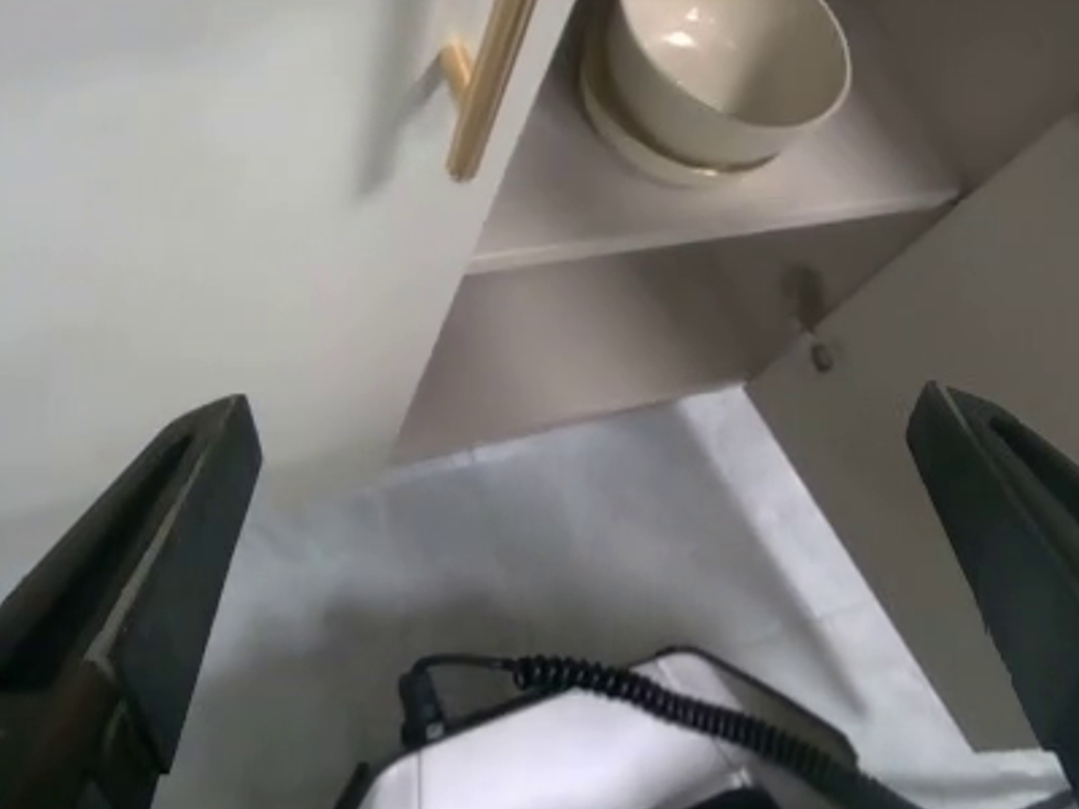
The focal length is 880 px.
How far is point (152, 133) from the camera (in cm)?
30.6
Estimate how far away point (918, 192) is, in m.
0.608
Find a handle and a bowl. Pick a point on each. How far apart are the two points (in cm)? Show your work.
Handle: at (492, 71), depth: about 28.5 cm
Bowl: at (724, 60), depth: about 53.8 cm
Offset across the image: about 17.8 cm
Depth offset = 53.8 - 28.5 = 25.3 cm
Distance = sqrt(offset across the image^2 + depth offset^2) = sqrt(17.8^2 + 25.3^2) = 30.9 cm
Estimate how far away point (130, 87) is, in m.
0.284
